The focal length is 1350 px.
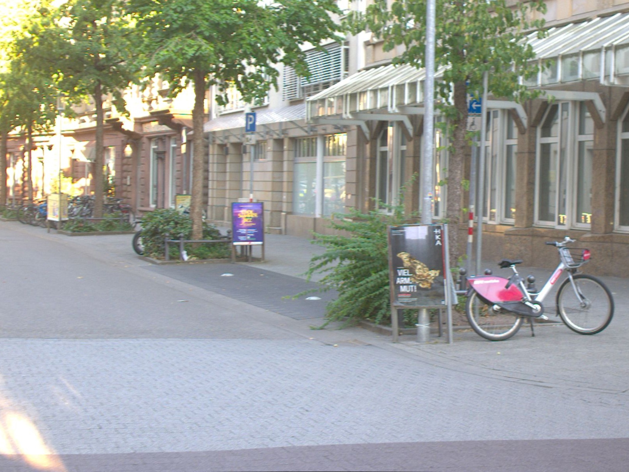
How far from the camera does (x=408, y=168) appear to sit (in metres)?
32.1

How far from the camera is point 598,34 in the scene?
70.2 feet

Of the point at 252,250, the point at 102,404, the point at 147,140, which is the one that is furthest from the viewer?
the point at 147,140

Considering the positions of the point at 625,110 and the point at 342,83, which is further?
the point at 342,83

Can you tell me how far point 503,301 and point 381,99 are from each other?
49.3 ft

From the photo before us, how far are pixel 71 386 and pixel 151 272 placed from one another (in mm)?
15434

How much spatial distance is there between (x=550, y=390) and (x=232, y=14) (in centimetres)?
1717

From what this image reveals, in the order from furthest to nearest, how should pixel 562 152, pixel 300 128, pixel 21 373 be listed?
1. pixel 300 128
2. pixel 562 152
3. pixel 21 373

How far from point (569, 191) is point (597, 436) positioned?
15.4m

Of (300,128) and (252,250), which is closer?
(252,250)

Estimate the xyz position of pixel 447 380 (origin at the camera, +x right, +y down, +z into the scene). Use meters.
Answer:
(1.15, 1.24, 11.66)

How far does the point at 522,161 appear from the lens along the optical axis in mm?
26514

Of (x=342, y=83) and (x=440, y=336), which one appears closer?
(x=440, y=336)

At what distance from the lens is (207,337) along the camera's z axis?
14478 millimetres

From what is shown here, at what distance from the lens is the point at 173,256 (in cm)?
2907

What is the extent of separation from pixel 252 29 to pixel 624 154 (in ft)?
28.9

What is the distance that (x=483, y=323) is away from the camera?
1430 cm

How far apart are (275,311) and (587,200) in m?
7.90

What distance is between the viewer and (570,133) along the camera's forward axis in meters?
24.0

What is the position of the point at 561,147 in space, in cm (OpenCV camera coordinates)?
(462, -164, 2515)

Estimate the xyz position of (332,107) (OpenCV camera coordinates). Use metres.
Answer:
(0.43, -3.05, 32.30)

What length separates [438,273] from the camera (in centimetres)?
1424

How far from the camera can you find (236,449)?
8.08 metres
